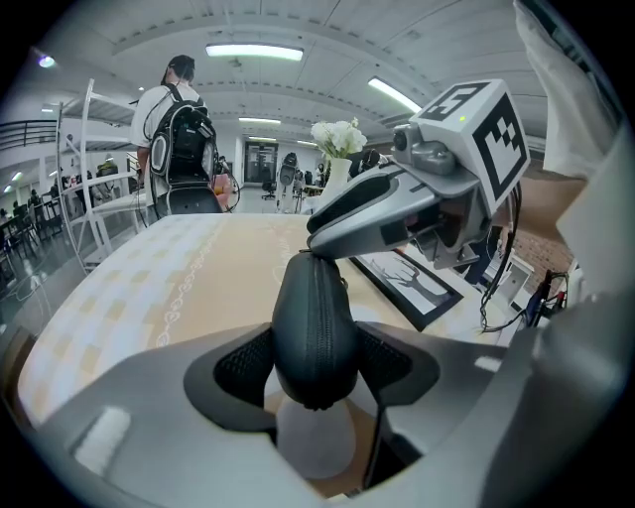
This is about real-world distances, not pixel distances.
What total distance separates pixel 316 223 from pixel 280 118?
209.02 inches

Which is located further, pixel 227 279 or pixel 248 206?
pixel 248 206

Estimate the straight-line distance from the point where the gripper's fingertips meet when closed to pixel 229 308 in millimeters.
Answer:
119

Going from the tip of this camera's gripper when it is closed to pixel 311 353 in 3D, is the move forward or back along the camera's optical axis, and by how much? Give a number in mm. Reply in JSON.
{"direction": "back", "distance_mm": 34}

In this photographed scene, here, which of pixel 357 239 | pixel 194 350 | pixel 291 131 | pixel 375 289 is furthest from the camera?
pixel 291 131

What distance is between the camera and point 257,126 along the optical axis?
396.5 centimetres

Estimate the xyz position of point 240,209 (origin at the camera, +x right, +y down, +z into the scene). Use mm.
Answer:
(-1754, -970, 3345)

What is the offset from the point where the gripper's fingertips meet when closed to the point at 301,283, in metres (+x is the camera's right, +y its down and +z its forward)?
(-0.017, -0.027, 0.005)

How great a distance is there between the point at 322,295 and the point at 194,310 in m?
0.156

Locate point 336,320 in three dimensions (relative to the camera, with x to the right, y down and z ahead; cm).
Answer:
(1.6, 4.8, 9.4)

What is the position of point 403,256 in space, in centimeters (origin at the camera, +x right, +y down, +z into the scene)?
(21.7, 1.6, 32.7)

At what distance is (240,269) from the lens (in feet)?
0.739

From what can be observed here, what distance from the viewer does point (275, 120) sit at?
11.787 feet

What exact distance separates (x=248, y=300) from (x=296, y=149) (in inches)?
216.52

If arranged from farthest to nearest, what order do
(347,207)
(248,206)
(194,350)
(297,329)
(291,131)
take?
(291,131) > (248,206) > (347,207) > (297,329) > (194,350)

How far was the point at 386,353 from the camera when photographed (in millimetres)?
70

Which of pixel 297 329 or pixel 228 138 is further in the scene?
pixel 228 138

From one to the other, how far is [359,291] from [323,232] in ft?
0.461

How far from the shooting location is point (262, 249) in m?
0.290

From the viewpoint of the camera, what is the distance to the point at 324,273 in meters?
0.121

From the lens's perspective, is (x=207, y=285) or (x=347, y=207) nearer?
(x=347, y=207)

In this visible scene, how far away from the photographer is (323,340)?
0.267 feet

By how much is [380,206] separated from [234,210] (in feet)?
12.421

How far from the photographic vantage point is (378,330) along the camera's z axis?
0.292 ft

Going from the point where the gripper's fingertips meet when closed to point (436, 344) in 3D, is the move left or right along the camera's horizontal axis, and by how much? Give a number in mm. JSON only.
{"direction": "right", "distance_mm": 57}

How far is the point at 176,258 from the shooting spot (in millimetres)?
215

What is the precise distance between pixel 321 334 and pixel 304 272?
0.171ft
